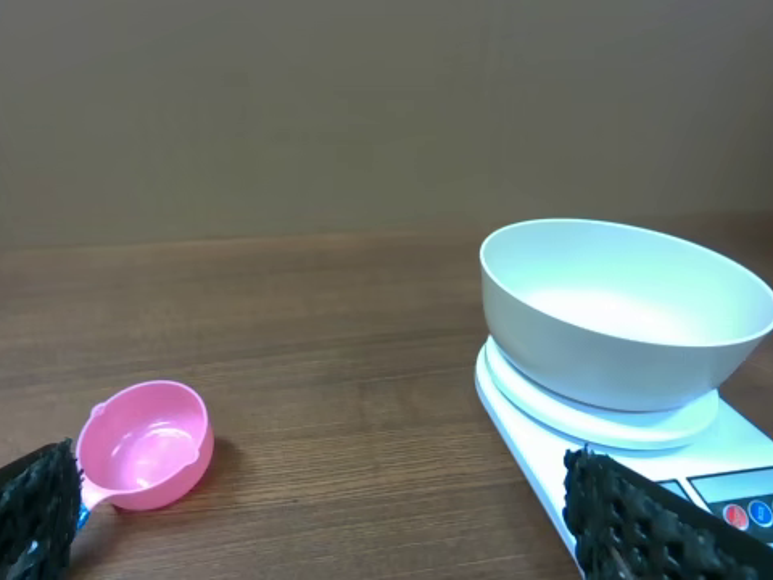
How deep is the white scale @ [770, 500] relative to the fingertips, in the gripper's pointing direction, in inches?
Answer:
About 5.0 in, forward only.
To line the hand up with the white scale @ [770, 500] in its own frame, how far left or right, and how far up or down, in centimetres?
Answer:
You'd move 23.2 cm right and 14.8 cm down.
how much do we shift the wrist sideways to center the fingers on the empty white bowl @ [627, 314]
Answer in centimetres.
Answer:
21.7 cm right.
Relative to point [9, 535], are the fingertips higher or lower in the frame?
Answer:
In the frame, the fingertips appear higher than point [9, 535].
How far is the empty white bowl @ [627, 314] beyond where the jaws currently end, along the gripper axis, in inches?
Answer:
10.5 in from the fingertips.
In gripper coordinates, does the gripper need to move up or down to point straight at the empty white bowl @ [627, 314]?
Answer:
It's down.
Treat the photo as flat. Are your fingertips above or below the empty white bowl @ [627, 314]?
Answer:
In the photo, the fingertips are below the empty white bowl @ [627, 314].
